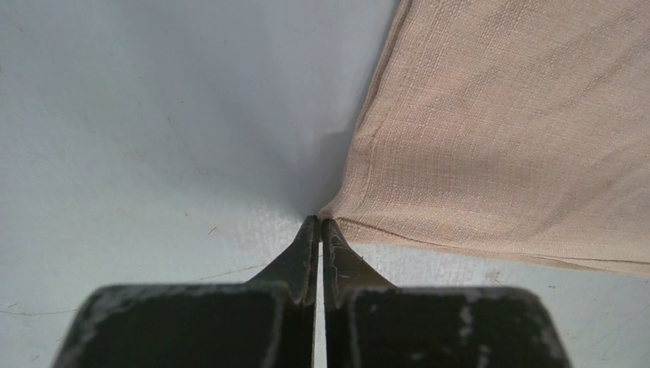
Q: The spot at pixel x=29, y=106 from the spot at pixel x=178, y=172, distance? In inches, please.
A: about 2.0 inches
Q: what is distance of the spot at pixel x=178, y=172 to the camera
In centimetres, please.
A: about 12.9 centimetres
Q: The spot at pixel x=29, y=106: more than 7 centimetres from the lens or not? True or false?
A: true
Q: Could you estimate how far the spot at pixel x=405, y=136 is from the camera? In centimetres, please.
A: about 13.8 centimetres
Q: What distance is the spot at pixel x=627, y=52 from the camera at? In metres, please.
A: about 0.139 metres
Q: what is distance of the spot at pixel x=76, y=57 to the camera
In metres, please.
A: about 0.102 metres
